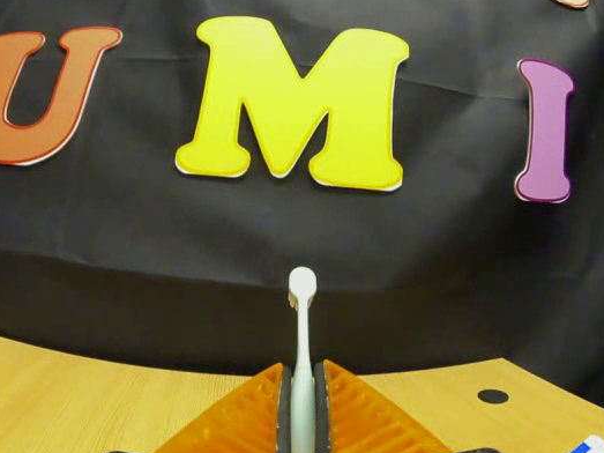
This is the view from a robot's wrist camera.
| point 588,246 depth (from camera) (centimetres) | 55 |
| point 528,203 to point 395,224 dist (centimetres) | 26 |
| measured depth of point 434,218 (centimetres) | 53 |
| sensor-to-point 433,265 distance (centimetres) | 53 |
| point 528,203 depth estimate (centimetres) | 55 |
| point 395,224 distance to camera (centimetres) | 52 |
